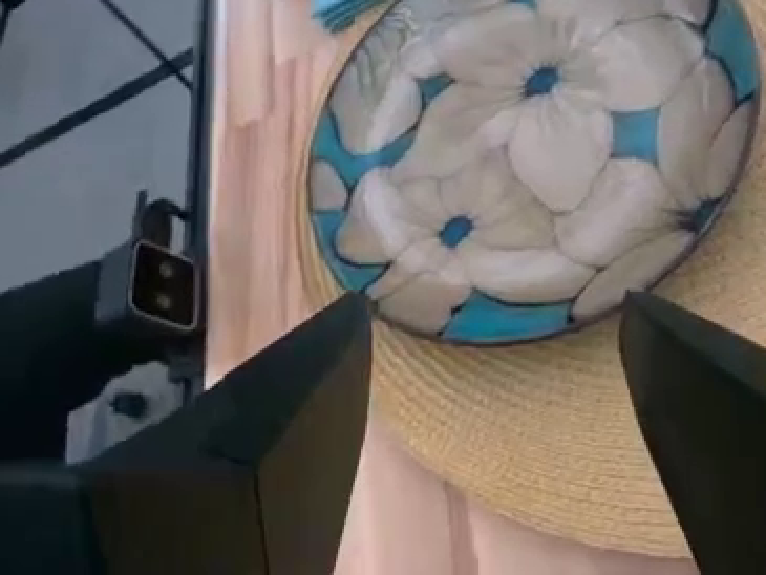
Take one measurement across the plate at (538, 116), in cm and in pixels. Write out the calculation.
True span ~ 20.8 cm
Edge pixels: (330, 267), (740, 4)
Span in the image = sqrt((740 - 330)**2 + (267 - 4)**2) = 487 px
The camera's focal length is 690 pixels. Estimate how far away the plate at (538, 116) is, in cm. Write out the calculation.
Depth = focal length * true span / span in the image = 690 * 20.8 / 487 = 29.5 cm
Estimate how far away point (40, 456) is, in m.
0.402
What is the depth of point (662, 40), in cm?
29.9
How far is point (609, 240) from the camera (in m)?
0.271
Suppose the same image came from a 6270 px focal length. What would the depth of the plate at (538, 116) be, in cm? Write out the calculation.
Depth = focal length * true span / span in the image = 6270 * 20.8 / 487 = 267.8 cm
